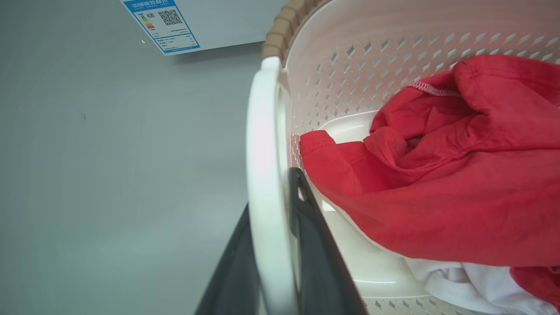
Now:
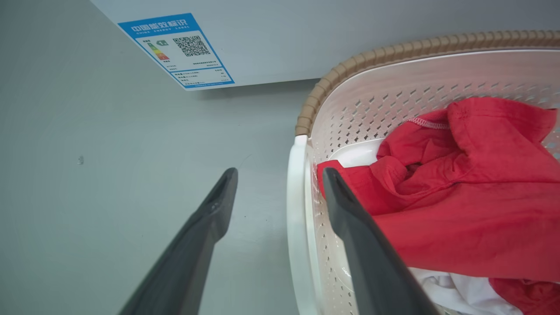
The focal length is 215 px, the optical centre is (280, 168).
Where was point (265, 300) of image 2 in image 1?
[235, 199]
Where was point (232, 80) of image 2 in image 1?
[198, 45]
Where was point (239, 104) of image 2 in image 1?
[207, 67]
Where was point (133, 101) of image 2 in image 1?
[121, 69]
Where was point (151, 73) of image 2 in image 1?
[134, 48]
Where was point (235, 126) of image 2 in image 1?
[205, 82]
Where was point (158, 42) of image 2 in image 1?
[148, 14]
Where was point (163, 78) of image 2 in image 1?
[145, 51]
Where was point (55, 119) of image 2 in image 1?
[53, 88]
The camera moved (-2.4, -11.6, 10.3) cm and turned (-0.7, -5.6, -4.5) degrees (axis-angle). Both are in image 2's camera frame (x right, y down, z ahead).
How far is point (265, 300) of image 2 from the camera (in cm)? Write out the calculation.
Same point in image 1: (235, 199)
Lens distortion: small
Without the rotation = (235, 199) rotated by (0.7, 5.6, 4.5) degrees = (254, 193)
Shift in y = 193 - 300 = -107 px
Pixels from centre = 193 - 168 = 25 px
Depth = (focal length * move down - pixels from centre * move ahead) / shift = (215 * (-11.6) - 25 * 10.3) / (-107) = (-2494 - 257.5) / (-107) = -2751.5 / (-107) = 25.7 cm
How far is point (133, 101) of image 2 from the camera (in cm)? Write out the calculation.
Same point in image 1: (121, 69)
Lens distortion: too large to triangulate
Depth ≈ 33.1 cm
